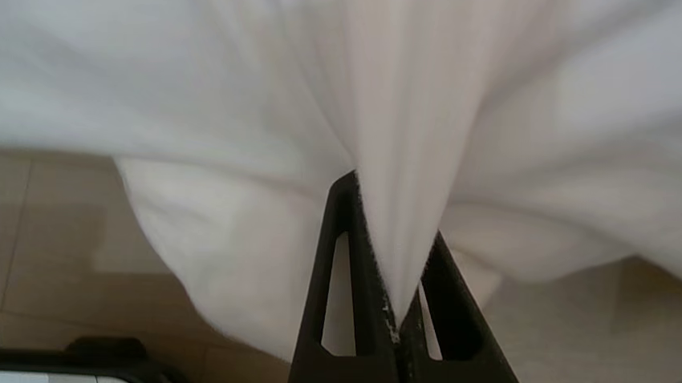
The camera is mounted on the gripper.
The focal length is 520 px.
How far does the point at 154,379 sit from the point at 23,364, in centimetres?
Estimated: 10.2 centimetres.
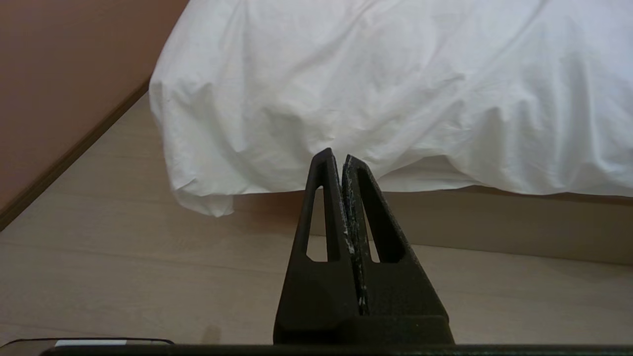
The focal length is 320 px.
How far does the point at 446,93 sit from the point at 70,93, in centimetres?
Estimated: 124.1 centimetres.
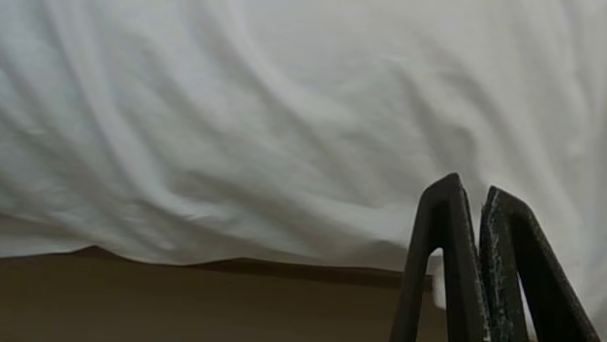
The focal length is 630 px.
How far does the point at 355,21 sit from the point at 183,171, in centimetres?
Estimated: 16.7 centimetres.
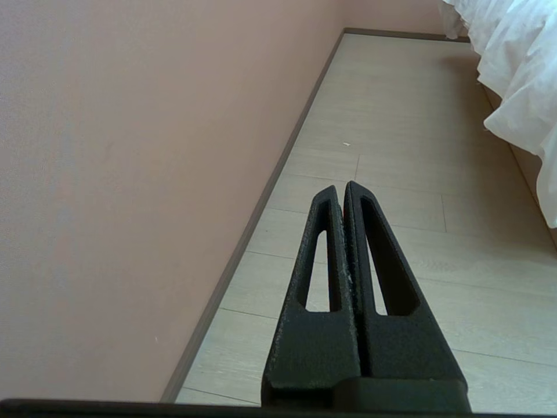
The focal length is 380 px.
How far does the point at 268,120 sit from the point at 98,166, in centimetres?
Estimated: 74.5 centimetres.
